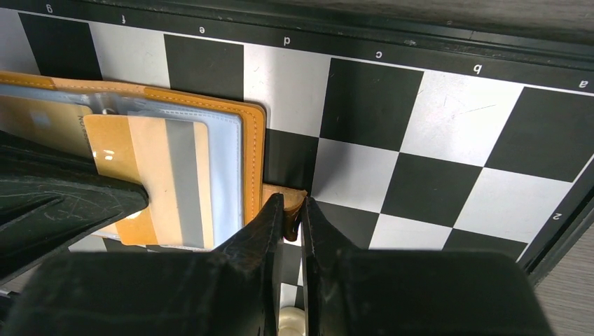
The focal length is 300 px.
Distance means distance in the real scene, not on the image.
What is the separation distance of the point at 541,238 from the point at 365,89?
0.110 meters

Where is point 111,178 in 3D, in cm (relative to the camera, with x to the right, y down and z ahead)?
(-9.2, 0.4, 14.9)

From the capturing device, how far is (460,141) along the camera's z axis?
12.4 centimetres

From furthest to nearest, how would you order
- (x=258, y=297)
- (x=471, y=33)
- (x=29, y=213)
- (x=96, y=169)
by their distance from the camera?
(x=96, y=169)
(x=29, y=213)
(x=471, y=33)
(x=258, y=297)

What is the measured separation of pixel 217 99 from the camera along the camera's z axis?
5.31 inches

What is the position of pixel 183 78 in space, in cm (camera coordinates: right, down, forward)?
(-5.1, -4.1, 13.5)

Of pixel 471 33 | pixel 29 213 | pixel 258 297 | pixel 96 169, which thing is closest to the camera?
pixel 258 297

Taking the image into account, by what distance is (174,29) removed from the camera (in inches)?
4.90

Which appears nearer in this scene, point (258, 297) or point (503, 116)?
point (258, 297)

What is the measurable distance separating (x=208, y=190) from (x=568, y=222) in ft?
0.551

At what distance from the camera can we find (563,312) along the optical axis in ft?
0.610

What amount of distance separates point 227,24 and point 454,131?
0.332ft

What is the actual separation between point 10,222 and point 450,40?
0.189m

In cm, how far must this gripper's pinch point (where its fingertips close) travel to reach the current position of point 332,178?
2.3

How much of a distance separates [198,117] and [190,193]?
0.142 feet

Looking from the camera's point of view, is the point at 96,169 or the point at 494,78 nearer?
the point at 494,78

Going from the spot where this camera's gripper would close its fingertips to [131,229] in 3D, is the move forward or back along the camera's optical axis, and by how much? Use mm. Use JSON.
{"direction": "forward", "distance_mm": 23}

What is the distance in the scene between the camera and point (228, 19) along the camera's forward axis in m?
0.118

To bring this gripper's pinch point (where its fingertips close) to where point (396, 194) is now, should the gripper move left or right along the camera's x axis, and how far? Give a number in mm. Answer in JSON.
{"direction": "right", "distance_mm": 50}

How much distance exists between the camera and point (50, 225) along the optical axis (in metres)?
0.140

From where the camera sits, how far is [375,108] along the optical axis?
0.409 feet

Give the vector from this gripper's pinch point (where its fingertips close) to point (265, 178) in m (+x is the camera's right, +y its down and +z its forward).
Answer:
(-0.014, -0.012, 0.005)

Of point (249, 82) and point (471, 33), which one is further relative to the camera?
point (249, 82)

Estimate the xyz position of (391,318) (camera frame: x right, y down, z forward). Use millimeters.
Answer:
(9, 15, 30)

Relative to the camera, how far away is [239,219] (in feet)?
0.530

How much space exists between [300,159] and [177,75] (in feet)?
0.221

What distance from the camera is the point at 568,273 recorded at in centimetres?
17.0
